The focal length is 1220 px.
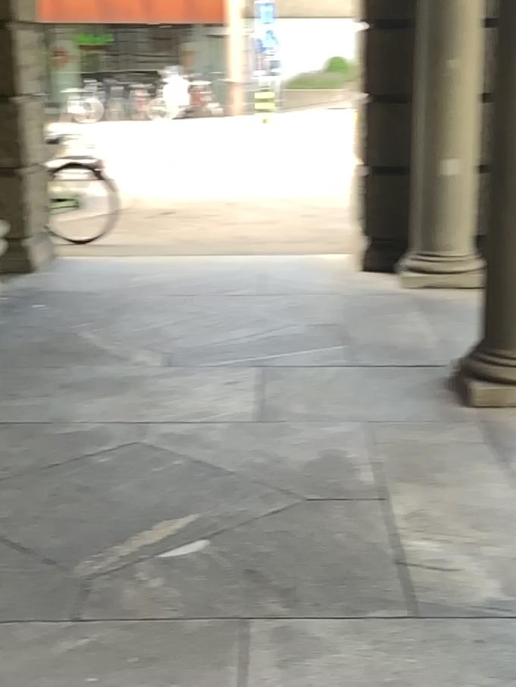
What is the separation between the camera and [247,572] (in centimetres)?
376

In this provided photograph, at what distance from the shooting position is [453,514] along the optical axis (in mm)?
4226

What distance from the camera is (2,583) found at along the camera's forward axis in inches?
147

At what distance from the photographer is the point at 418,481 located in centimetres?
455

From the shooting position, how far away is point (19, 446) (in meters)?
4.95

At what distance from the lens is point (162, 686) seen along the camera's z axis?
3.09 metres
